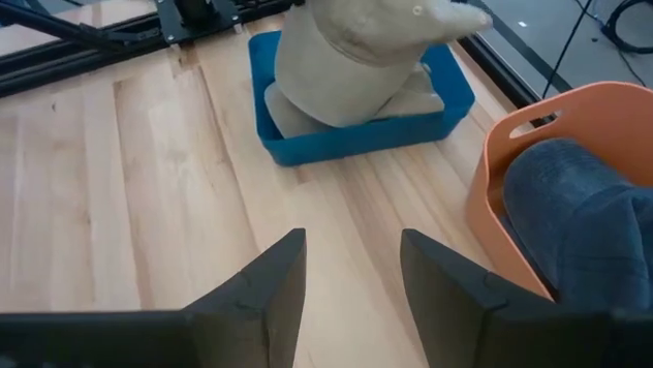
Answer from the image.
How much greater is the camera distance to pixel (59, 104) than to pixel (463, 176)?
~91 mm
Between pixel (325, 347) and pixel (191, 204), which is further from where the shot was taken?
pixel (191, 204)
Find out if pixel (328, 132) is farther than 240 mm from the camera
yep
Which of pixel (65, 41) and pixel (425, 303) is the camera farther from?
pixel (65, 41)
how far is it pixel (425, 303) to pixel (191, 204)
~380 mm
How much distance lies between pixel (463, 176) and pixel (65, 41), point to point?
~650 mm
